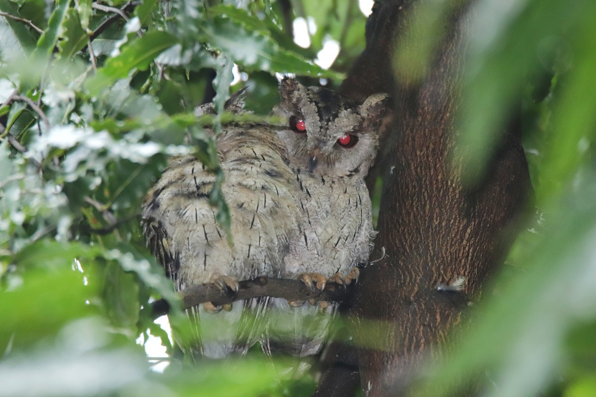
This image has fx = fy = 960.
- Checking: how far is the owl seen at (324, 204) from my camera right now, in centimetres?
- approx. 81.2 centimetres
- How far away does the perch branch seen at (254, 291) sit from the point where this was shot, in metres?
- approx. 0.708 metres
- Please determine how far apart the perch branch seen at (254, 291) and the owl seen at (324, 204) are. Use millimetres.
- approx. 133 millimetres
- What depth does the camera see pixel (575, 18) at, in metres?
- approx. 0.400 metres
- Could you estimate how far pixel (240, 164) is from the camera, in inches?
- approx. 30.1 inches
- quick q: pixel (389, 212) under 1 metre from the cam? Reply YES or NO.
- YES
